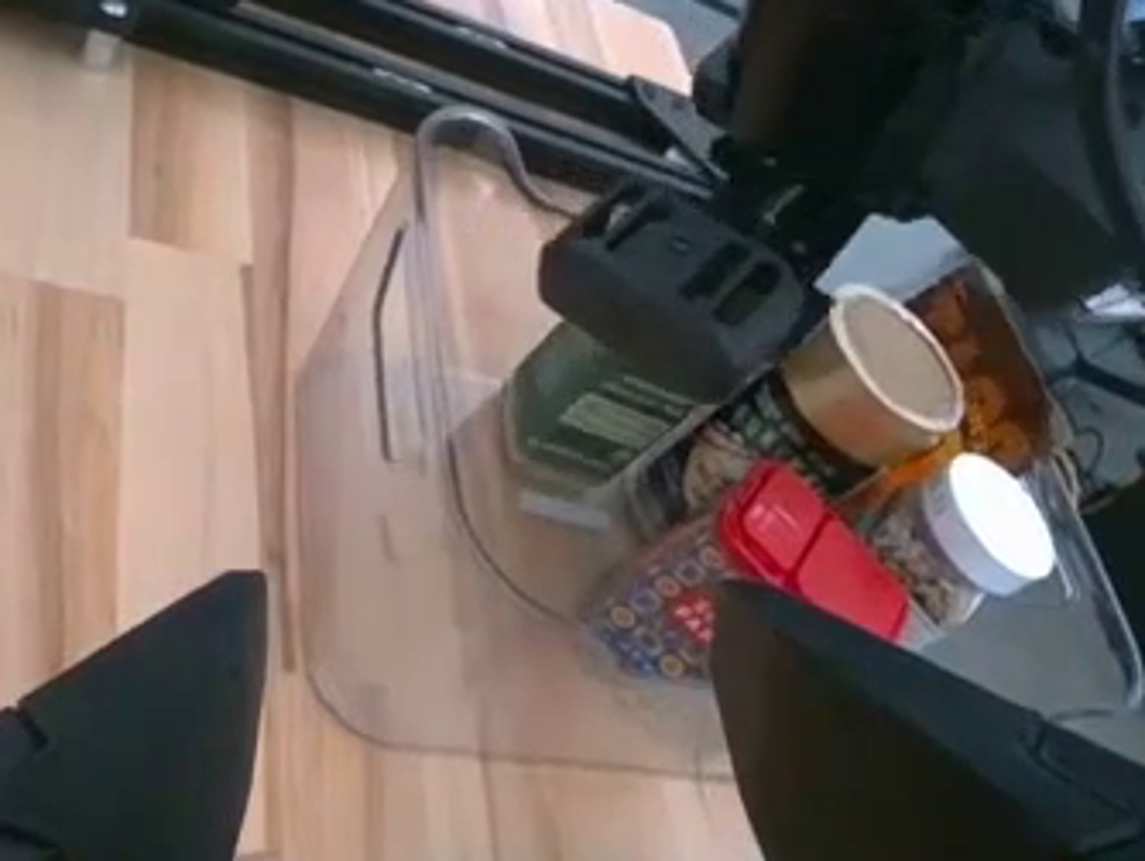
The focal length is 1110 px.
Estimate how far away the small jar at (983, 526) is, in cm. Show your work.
Actual size ≈ 5.1 cm
Edges: (902, 580), (1031, 496)
Size in pixels = √((1031 − 902)² + (580 − 496)²) = 154 px
Depth = focal length × actual size ÷ size in pixels = 1110 × 5.1 ÷ 154 = 36.8 cm
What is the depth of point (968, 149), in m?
0.248
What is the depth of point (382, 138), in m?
0.486
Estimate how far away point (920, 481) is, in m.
0.353
